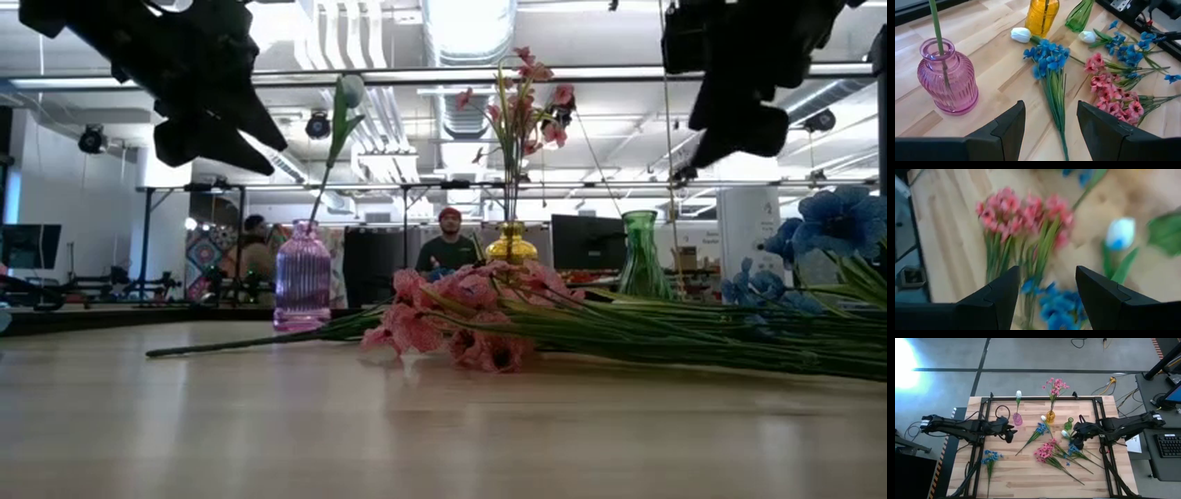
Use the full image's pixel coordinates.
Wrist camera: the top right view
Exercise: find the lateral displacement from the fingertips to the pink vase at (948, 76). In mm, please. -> left 112 millimetres
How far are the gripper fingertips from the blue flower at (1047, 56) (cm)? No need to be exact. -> 22 centimetres
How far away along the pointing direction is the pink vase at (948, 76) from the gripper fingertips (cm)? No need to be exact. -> 6 centimetres
